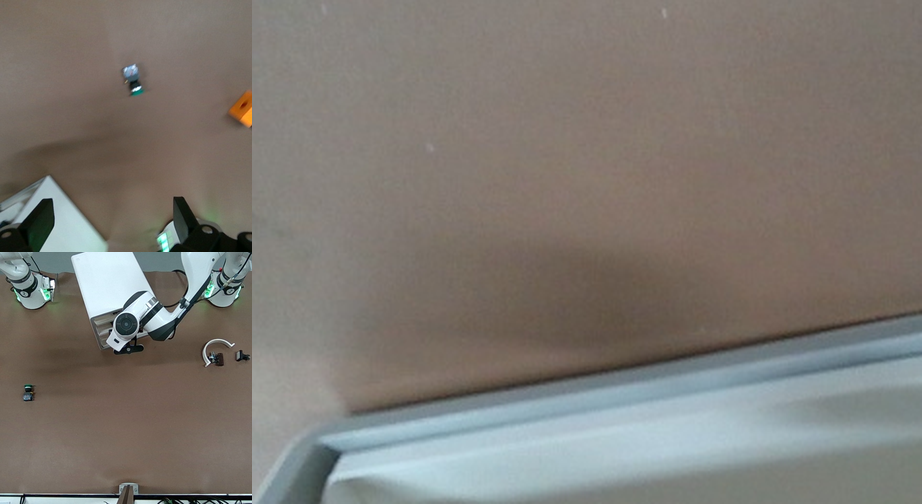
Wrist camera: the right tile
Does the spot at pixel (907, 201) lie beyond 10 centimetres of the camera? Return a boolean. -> true
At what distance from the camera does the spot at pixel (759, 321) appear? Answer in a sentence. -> The spot at pixel (759, 321) sits about 25.4 centimetres away.
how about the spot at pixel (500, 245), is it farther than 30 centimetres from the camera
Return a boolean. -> false
